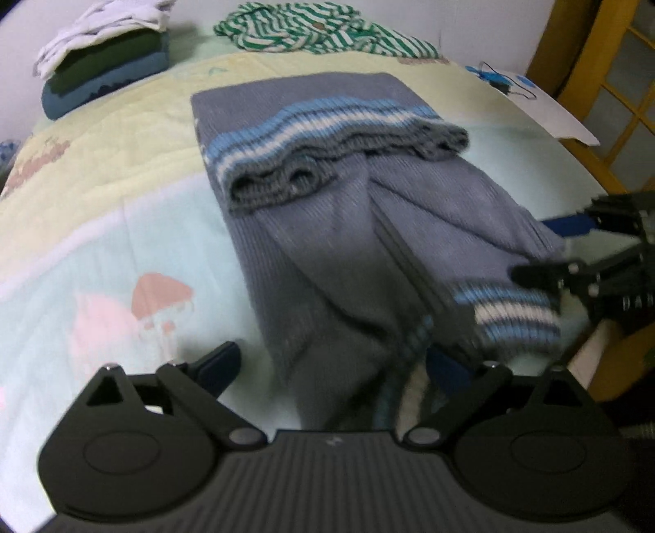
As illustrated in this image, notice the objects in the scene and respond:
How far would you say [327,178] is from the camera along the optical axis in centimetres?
18.9

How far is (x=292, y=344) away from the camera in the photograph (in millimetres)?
145

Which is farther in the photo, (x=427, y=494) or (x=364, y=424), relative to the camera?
(x=364, y=424)

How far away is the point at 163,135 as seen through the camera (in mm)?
248

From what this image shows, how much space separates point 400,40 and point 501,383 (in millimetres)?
573

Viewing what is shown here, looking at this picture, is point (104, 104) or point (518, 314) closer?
point (518, 314)

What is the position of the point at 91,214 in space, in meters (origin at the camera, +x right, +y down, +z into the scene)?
(-0.206, -0.048, 0.190)

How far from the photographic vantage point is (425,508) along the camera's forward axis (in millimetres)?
38

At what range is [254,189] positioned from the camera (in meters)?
0.170

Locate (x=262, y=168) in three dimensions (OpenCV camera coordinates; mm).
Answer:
(-43, -59, 164)

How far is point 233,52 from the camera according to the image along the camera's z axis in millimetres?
384

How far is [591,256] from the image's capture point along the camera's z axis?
0.715 feet

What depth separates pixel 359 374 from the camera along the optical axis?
0.460ft

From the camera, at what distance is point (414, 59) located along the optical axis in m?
0.418

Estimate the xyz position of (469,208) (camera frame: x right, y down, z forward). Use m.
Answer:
(0.095, -0.045, 0.201)

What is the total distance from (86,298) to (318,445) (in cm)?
19.3

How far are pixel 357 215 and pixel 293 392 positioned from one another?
0.352 ft

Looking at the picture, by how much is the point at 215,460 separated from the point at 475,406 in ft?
0.210

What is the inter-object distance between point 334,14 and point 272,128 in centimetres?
43.6

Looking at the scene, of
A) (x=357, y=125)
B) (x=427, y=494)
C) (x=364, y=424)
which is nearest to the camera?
(x=427, y=494)

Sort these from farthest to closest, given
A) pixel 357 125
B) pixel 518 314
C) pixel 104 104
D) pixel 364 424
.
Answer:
pixel 104 104 > pixel 357 125 > pixel 518 314 > pixel 364 424

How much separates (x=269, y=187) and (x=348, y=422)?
0.134 m

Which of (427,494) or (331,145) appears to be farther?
(331,145)
